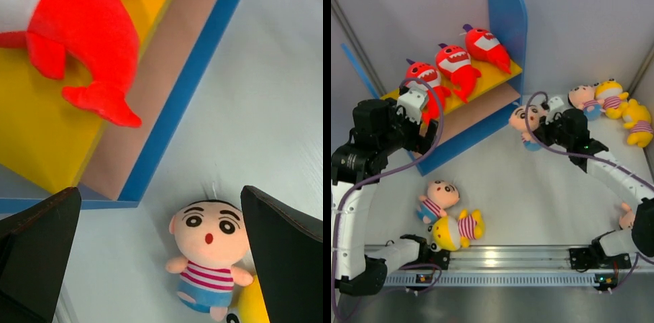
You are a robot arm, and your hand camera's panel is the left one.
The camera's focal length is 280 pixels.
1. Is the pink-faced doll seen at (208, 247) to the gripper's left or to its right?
Right.
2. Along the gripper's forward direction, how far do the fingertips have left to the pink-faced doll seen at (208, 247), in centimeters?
7.7 centimeters.
